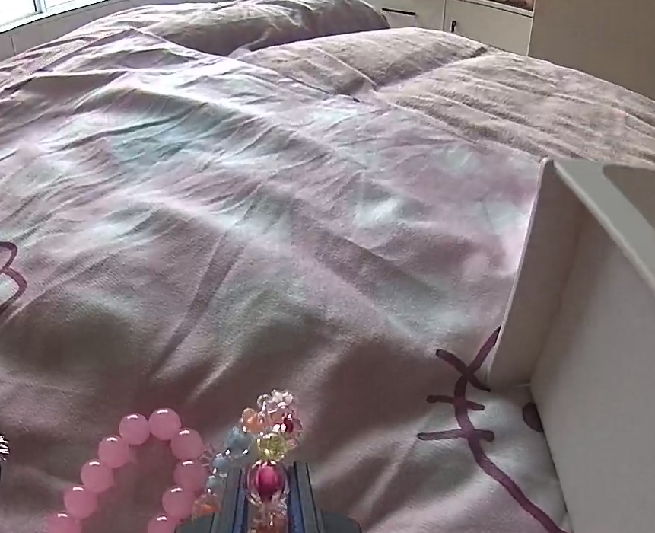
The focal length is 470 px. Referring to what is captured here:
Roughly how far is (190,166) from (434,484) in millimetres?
227

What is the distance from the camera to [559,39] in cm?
105.2

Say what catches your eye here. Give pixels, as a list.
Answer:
- multicolour bead bracelet [266,464]

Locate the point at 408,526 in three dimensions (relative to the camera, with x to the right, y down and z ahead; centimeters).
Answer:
(2.9, 8.3, 13.4)

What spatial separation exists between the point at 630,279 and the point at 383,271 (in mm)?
124

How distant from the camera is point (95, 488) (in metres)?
0.14

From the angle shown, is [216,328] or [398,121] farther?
[398,121]

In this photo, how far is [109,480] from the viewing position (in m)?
0.14

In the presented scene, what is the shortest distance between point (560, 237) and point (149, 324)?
16.1cm

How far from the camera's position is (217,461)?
0.15m

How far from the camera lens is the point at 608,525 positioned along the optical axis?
0.10 m

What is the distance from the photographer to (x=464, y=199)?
272 mm

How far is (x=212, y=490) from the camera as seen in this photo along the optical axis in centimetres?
14.3

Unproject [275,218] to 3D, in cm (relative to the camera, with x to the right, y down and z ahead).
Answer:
(-2.6, -2.5, 23.8)

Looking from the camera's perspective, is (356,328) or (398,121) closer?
(356,328)

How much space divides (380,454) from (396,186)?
6.49 inches

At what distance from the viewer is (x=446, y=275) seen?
0.691 feet
